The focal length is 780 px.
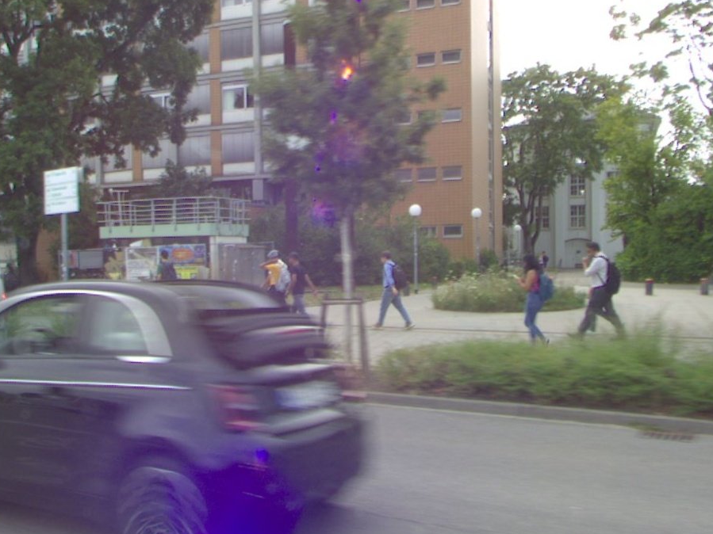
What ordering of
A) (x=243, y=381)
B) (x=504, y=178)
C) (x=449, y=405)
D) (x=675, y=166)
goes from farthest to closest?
(x=504, y=178)
(x=675, y=166)
(x=449, y=405)
(x=243, y=381)

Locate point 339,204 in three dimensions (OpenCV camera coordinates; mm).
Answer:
(-241, -835, 10812)

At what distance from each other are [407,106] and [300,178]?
5.50ft

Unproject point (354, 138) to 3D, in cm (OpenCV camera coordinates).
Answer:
(-5, -167, 1061)

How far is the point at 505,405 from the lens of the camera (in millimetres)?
8934

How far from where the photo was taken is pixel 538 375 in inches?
358

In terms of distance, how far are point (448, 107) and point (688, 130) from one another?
130 feet

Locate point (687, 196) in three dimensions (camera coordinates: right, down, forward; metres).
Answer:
(15.85, -3.27, 39.36)

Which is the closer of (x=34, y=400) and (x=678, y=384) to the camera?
(x=34, y=400)

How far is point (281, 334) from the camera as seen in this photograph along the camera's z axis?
13.0ft

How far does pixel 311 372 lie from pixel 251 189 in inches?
2212

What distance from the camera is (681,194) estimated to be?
44.9 metres

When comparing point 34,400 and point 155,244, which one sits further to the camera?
point 155,244

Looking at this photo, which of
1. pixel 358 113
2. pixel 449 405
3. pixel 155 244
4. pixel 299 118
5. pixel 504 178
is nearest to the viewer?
pixel 449 405

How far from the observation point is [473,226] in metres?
51.2

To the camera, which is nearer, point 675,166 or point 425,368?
point 425,368

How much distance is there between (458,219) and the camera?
2015 inches

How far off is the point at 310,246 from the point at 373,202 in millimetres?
25428

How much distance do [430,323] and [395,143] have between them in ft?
28.8

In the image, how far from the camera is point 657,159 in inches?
1727

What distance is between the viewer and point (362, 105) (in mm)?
10404

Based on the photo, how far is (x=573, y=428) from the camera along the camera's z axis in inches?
323

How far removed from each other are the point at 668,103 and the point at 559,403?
34.9m
